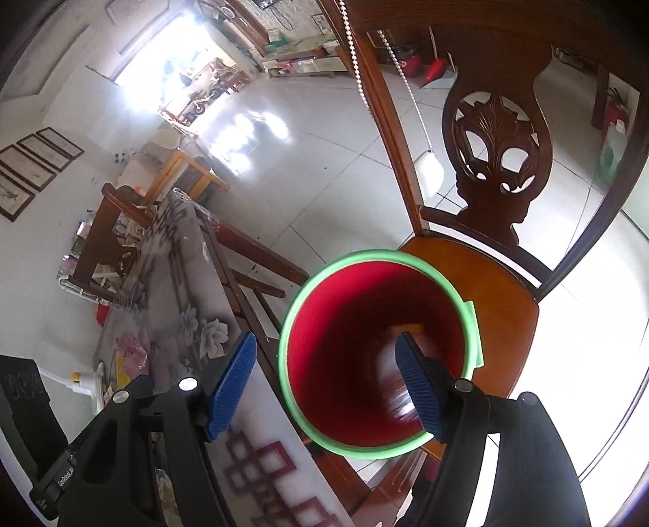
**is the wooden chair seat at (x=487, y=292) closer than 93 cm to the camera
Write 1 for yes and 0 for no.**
1

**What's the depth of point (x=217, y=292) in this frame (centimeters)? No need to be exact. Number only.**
35

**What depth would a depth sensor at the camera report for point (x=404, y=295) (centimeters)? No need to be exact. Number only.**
36

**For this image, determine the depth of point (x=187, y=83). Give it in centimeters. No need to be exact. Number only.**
326

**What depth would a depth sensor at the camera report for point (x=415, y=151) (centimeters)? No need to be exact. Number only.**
115

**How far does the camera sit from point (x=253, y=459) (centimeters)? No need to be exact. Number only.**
20

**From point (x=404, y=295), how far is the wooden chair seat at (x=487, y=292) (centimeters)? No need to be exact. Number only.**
23

